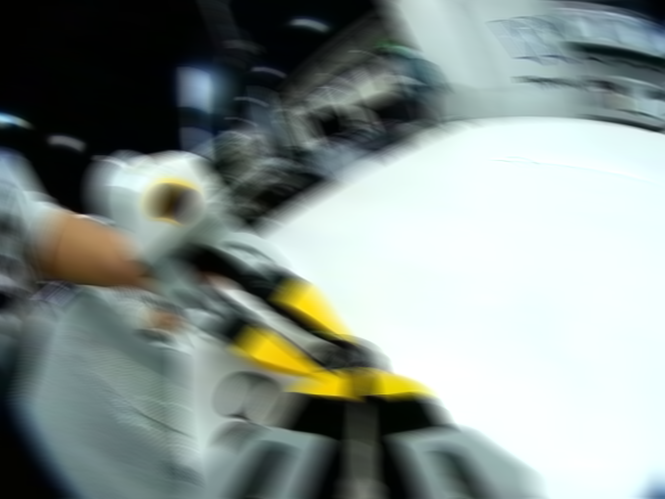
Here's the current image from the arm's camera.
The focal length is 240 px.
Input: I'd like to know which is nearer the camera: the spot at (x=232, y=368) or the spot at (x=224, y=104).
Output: The spot at (x=232, y=368).
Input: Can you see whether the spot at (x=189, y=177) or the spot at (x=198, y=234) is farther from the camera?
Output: The spot at (x=198, y=234).
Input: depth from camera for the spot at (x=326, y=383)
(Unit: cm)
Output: Roughly 8.8 centimetres.
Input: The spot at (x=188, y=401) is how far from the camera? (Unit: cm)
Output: Roughly 17.4 centimetres.
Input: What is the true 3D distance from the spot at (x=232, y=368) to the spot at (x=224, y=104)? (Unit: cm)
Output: Roughly 82.1 centimetres.
